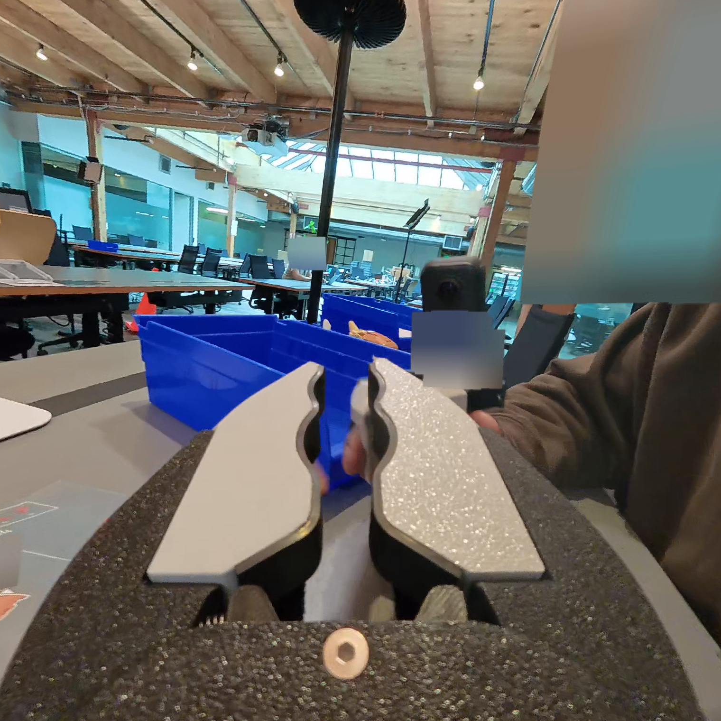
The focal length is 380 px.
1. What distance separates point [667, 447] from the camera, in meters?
The camera is 0.323 meters from point [667, 447].
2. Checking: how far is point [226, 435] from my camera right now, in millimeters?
Roughly 91 millimeters from the viewpoint.
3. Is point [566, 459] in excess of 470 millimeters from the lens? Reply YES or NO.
NO
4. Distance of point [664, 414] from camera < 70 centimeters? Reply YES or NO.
YES
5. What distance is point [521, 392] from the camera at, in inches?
16.2 inches from the camera.
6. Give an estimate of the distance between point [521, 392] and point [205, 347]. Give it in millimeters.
Roughly 325 millimeters.
